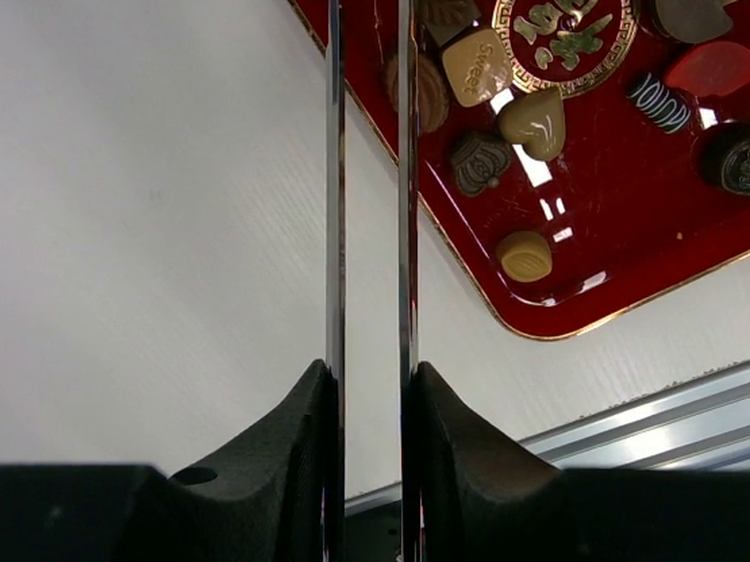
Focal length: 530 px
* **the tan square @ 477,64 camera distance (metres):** 0.202
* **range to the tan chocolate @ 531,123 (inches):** 8.4
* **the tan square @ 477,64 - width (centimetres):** 2.3
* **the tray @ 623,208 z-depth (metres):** 0.237
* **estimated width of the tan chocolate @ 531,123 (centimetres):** 2.5
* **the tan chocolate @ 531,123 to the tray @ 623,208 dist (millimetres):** 61
